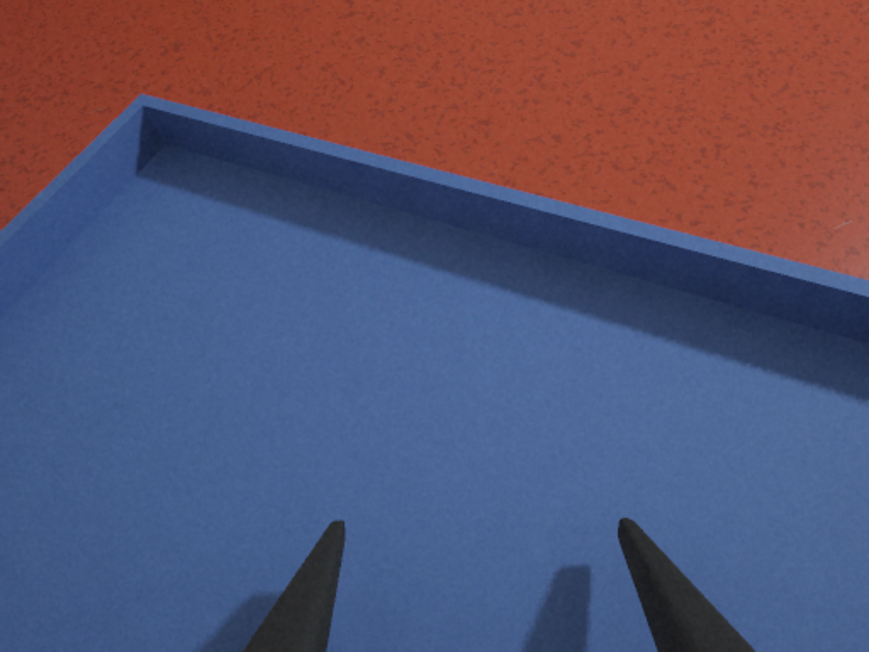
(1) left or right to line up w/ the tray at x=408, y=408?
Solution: left
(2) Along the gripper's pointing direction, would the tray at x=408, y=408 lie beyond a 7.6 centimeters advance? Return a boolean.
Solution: false
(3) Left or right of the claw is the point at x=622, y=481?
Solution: right
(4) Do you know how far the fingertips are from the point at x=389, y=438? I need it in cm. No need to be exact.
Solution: 4
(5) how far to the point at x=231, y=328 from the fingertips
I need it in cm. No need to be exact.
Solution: 10
